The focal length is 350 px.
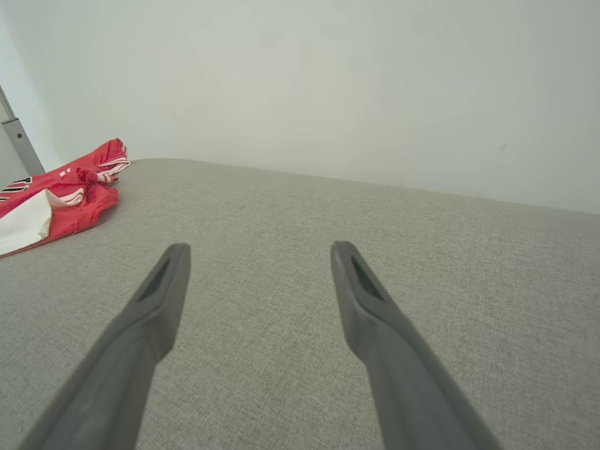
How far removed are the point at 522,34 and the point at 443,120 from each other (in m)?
0.120

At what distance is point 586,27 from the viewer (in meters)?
0.383

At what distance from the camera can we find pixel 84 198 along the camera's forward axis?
0.397m

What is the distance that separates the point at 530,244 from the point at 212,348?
235mm

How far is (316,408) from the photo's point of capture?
0.561 ft

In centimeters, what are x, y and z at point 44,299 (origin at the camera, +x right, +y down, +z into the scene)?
(-21.0, 6.1, 26.6)

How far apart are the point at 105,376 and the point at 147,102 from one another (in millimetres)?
777

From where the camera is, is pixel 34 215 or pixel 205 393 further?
pixel 34 215

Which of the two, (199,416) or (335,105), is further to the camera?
(335,105)

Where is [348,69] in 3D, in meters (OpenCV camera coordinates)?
(0.067, -0.220, 0.513)

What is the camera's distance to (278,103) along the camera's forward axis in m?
0.588

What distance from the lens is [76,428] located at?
5.2cm

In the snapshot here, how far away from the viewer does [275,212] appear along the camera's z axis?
1.103 ft

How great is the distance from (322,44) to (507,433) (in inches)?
19.80

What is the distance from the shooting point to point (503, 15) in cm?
40.9

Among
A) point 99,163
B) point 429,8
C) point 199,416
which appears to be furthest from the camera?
point 99,163

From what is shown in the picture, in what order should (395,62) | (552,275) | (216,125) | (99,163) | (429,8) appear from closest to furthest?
(552,275)
(429,8)
(395,62)
(99,163)
(216,125)

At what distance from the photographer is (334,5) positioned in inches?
18.96

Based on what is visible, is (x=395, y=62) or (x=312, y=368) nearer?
(x=312, y=368)

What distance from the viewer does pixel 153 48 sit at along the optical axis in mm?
652

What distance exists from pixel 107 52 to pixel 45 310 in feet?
2.154

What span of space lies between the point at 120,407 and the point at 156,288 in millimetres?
32

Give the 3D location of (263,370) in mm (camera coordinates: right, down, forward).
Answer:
(-21, 81, 191)
